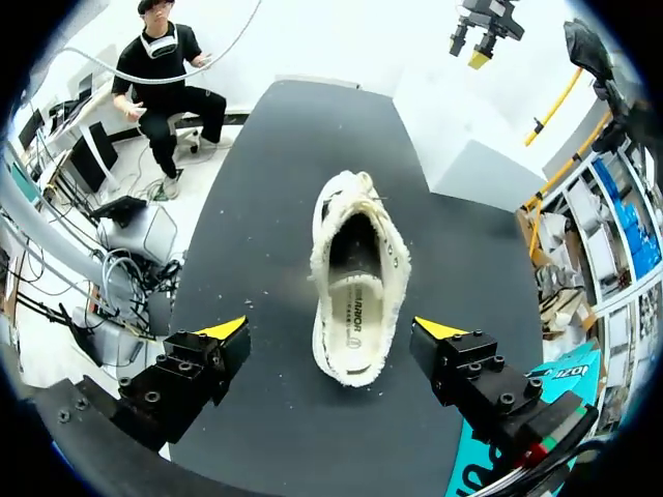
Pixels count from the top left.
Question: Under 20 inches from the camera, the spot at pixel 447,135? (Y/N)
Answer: Y.

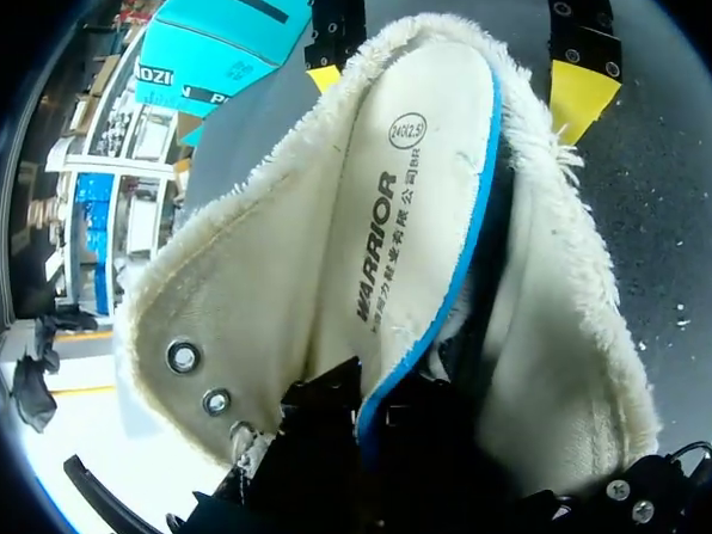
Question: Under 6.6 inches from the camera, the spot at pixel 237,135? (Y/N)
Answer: N.

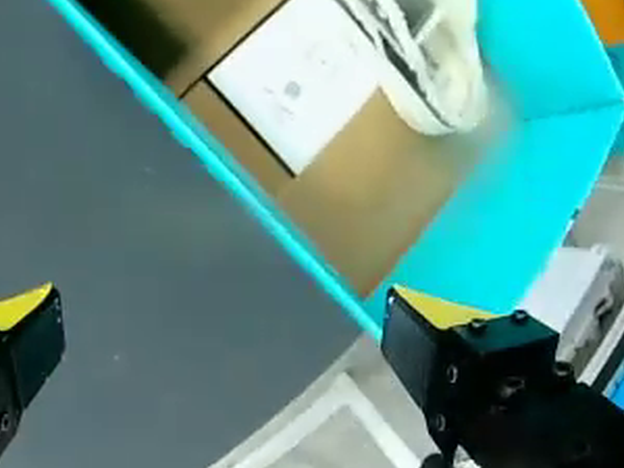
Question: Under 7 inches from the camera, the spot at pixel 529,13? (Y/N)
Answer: N.

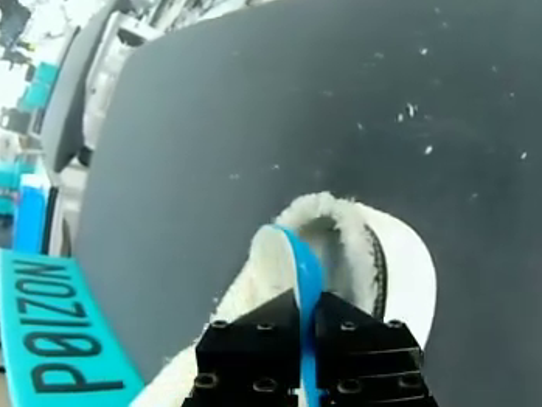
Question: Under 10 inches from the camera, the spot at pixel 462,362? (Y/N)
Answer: Y.

